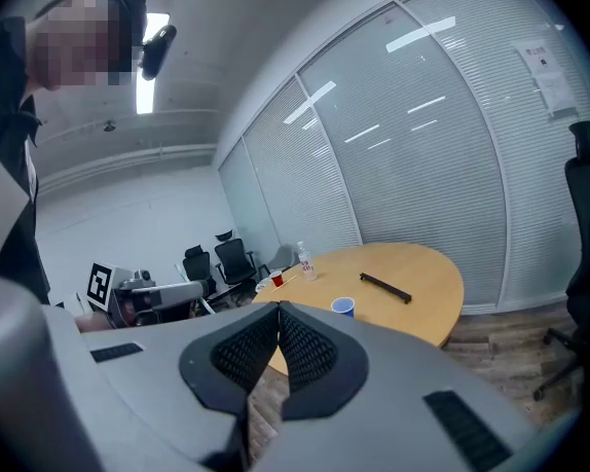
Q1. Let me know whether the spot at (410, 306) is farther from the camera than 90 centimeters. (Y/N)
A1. N.

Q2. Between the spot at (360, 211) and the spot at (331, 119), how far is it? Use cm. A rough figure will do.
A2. 78 centimeters.

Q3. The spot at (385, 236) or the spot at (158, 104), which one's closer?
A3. The spot at (385, 236).

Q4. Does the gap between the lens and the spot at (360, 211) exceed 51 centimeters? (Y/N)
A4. Y.

